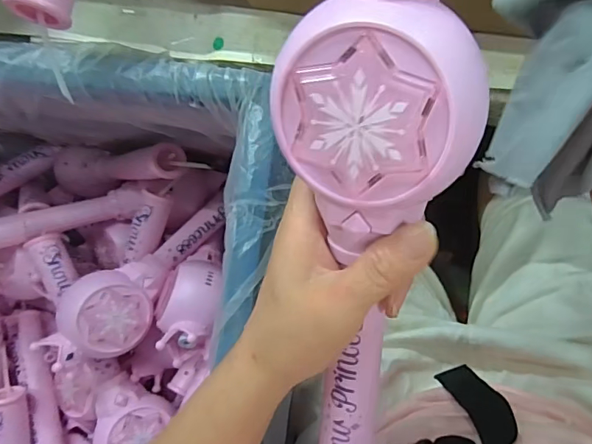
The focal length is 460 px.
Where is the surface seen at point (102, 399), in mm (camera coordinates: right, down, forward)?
(-205, 195, 532)

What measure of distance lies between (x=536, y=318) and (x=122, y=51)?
1.400 feet

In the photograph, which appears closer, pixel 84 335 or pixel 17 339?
pixel 84 335

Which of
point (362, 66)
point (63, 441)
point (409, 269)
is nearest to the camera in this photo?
point (362, 66)

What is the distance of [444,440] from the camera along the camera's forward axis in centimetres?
33.6

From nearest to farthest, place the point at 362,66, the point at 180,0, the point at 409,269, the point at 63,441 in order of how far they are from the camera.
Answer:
the point at 362,66 → the point at 409,269 → the point at 180,0 → the point at 63,441

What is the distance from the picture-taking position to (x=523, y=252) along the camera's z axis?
1.413 ft

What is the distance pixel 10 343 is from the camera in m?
0.585

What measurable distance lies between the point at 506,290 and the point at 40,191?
599 millimetres

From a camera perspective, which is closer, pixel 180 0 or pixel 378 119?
pixel 378 119

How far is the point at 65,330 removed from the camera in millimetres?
483

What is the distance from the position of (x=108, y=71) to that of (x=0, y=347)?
37.8 centimetres

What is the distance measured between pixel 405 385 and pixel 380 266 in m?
0.298

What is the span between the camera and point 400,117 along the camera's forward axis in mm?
160

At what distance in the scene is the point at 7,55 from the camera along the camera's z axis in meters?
0.369

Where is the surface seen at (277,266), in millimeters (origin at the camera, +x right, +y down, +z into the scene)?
(-7, 22, 225)

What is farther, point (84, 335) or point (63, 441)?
point (63, 441)

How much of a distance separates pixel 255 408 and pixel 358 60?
7.02 inches

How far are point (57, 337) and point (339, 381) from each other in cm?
35.1

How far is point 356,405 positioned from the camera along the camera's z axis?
258 millimetres

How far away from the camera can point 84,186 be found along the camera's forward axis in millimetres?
635

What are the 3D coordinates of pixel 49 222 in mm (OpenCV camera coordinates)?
(-274, 1, 564)

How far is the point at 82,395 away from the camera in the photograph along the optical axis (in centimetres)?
56.0
